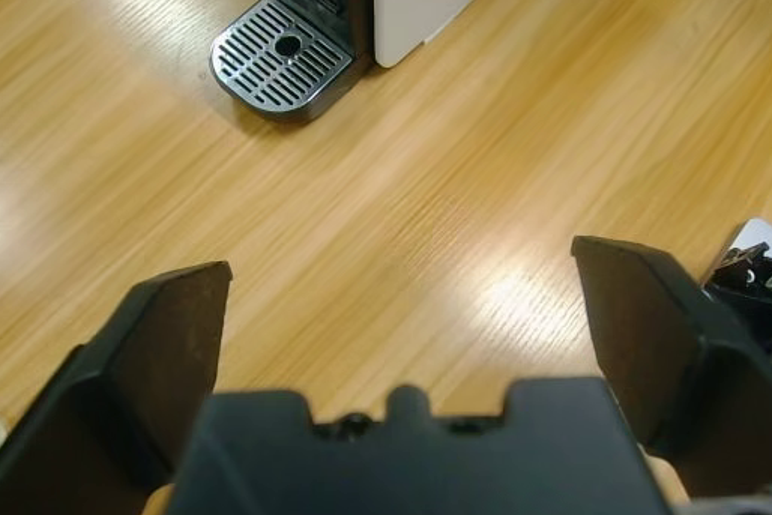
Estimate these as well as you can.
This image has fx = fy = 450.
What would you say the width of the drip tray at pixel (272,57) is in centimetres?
8.2 cm
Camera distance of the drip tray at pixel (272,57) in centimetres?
31.2 cm
